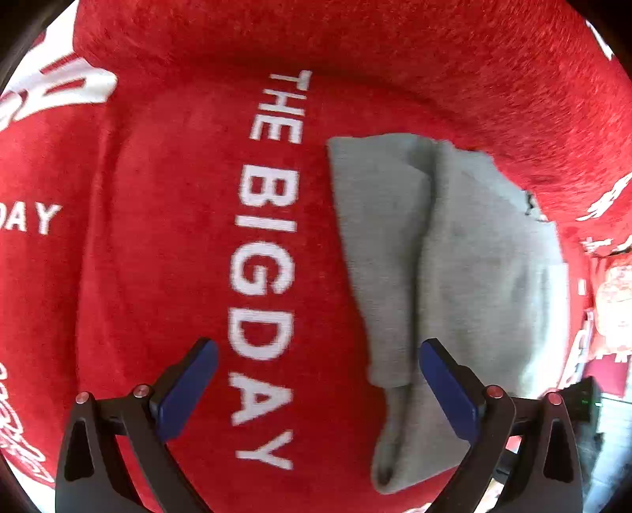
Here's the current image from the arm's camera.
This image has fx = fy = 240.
> Estimate the true distance between the red cloth near <158, 276> and point <239, 199>. [centimeters]
7.4
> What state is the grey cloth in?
Folded
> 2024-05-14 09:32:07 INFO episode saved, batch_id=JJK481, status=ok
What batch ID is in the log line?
The batch ID is JJK481.
> How far off is the red cloth near <158, 276> from whoever took this picture, in centimeters?
13.3
> How far does point <301, 349> lie from the point of view of this shot, in centimeters?
15.0
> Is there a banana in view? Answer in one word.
No
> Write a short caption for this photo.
A gripper reaches toward a grey cloth lying on red fabric printed with white lettering.
